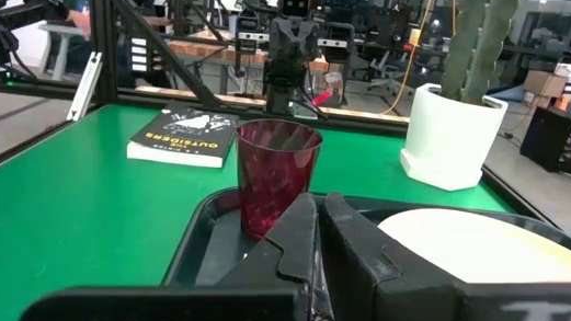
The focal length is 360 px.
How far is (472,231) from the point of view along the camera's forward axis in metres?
0.40

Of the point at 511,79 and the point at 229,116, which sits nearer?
the point at 229,116

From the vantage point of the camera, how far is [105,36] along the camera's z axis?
0.73m

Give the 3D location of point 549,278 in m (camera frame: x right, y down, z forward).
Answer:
(0.267, 0.119, 0.354)

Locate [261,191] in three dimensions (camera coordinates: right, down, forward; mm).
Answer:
(-24, 30, 356)

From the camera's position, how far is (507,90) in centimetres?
514.0

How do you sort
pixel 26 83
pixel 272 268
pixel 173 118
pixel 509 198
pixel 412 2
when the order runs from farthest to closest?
1. pixel 412 2
2. pixel 26 83
3. pixel 173 118
4. pixel 509 198
5. pixel 272 268

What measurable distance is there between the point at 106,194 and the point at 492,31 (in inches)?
22.04

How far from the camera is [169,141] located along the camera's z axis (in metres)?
0.57

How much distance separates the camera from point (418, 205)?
1.489ft

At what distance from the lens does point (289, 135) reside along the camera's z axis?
402 millimetres

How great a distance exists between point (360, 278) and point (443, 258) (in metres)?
0.36

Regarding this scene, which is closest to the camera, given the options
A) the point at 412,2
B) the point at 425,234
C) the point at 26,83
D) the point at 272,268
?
the point at 272,268

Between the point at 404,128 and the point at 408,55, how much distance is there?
419.9 centimetres

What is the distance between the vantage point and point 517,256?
382mm

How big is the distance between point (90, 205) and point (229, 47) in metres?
1.51

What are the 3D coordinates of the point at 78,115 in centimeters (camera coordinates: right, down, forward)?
(-39.2, -8.5, 67.5)

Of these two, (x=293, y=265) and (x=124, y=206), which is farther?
(x=124, y=206)

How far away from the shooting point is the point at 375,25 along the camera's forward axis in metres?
4.44

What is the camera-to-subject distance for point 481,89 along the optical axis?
531 mm

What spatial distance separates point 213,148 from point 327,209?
499 mm

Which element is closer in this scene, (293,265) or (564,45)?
(293,265)

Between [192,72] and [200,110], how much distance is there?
0.266 feet
